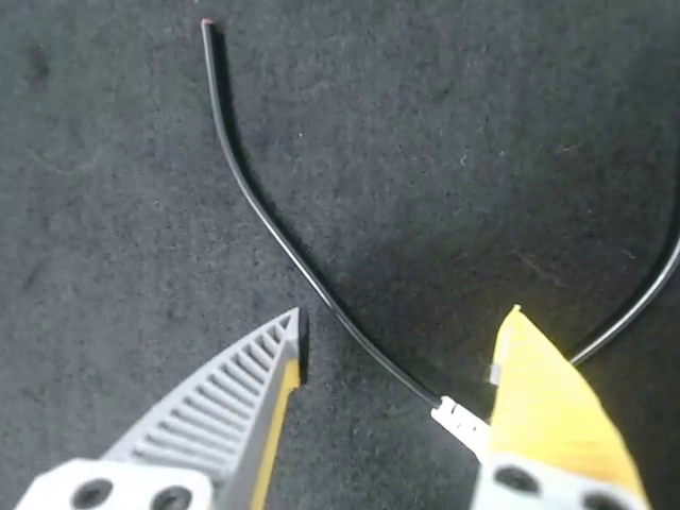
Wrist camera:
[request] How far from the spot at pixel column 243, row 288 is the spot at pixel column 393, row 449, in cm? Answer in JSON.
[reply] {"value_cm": 6.6}
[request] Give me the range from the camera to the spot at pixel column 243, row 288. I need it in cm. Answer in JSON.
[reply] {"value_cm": 14.4}
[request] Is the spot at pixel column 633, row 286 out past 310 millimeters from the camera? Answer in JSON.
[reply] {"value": false}
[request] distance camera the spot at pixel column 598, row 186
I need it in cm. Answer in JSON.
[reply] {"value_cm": 13.3}
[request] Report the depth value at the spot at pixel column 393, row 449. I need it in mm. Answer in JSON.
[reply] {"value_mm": 144}
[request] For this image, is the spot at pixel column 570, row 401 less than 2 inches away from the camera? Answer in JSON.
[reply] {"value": false}
